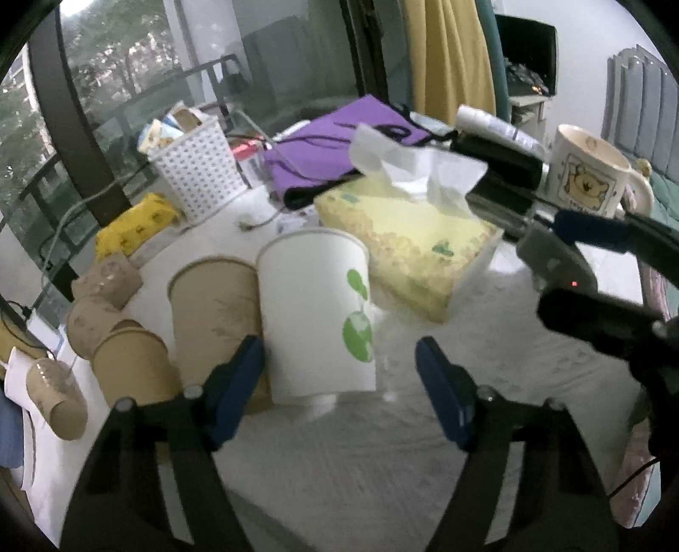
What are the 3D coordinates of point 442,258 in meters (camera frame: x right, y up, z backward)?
(0.058, 0.009, -0.136)

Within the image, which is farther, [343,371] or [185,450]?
[343,371]

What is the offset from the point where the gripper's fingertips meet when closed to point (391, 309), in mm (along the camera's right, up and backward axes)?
(37, 11, -45)

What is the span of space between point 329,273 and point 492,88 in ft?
3.008

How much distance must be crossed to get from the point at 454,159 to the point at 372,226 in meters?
0.079

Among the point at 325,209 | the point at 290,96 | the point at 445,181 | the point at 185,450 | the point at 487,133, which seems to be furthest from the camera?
the point at 290,96

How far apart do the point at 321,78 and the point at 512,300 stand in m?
0.822

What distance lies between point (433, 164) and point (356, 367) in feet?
0.468

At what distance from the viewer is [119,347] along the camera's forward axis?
0.123m

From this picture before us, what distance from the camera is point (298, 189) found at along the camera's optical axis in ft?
0.855

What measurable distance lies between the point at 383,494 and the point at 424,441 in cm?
3.8

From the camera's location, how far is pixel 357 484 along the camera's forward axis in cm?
10.8

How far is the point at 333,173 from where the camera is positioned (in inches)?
10.55

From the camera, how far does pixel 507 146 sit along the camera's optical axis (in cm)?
22.2

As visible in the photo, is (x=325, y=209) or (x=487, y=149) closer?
(x=325, y=209)

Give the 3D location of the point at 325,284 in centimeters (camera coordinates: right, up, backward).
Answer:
(-0.6, -0.4, -12.5)

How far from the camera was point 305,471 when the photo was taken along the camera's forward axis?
0.383 feet

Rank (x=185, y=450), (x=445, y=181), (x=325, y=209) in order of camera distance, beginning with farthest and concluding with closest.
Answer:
(x=325, y=209) > (x=445, y=181) > (x=185, y=450)

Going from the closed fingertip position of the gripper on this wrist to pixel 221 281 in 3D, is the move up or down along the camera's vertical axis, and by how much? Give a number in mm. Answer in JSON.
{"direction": "up", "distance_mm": 31}

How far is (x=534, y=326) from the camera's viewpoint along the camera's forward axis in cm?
14.0

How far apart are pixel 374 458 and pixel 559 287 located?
0.402ft

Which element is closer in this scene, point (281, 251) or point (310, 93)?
point (281, 251)

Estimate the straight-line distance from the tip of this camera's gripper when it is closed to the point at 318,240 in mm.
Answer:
54

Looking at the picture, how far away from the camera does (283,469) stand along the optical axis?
119 millimetres

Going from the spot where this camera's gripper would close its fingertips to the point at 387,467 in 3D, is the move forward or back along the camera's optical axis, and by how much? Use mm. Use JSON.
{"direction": "back", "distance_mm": 19}

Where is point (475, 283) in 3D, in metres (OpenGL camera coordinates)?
(0.095, -0.005, -0.162)

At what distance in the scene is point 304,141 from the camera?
1.012ft
